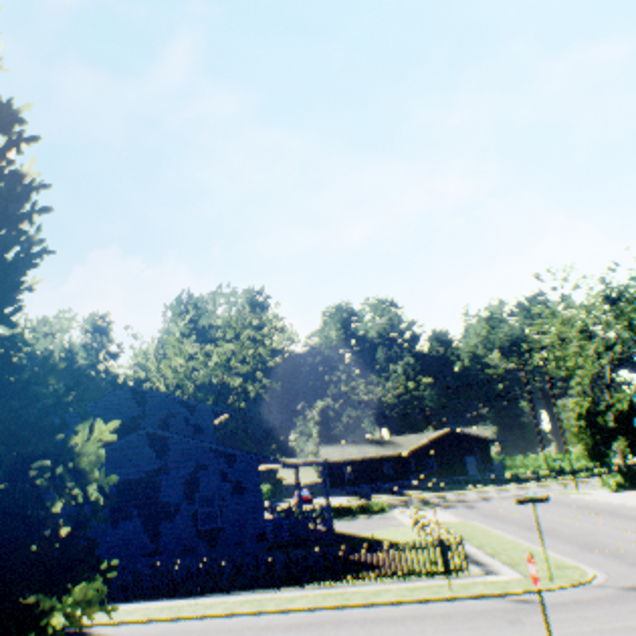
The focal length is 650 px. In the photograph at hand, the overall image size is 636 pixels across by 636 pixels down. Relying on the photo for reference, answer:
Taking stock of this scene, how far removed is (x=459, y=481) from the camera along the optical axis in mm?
71150

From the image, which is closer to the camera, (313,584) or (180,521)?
(313,584)

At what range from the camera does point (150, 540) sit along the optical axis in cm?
2855

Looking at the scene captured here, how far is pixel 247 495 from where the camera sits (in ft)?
100

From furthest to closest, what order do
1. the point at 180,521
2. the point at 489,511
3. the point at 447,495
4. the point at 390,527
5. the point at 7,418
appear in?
the point at 447,495, the point at 489,511, the point at 390,527, the point at 180,521, the point at 7,418

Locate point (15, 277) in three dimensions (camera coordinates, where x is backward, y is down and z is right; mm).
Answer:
(-9531, -632, -4841)

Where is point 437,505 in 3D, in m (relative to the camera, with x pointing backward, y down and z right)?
(-55.80, 15.00, 8.82)

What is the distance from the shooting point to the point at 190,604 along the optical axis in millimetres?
21811

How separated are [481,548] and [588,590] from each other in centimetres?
948

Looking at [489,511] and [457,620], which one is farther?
[489,511]

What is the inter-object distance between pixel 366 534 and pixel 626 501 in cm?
1642

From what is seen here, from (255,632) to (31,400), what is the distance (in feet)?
39.3

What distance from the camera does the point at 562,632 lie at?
16104 mm

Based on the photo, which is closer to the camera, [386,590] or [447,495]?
[386,590]

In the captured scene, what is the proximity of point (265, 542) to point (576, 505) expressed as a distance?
917 inches

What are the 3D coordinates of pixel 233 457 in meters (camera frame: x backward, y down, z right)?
(-30.71, 6.56, -4.27)

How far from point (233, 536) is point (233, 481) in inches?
93.8

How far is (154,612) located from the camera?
2090cm

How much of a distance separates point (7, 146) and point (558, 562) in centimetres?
2283

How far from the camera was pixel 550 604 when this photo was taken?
62.1 ft

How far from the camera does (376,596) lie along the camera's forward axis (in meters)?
21.0

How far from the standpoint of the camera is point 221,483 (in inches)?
1190

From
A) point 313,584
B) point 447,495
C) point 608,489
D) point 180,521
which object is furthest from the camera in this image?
point 447,495
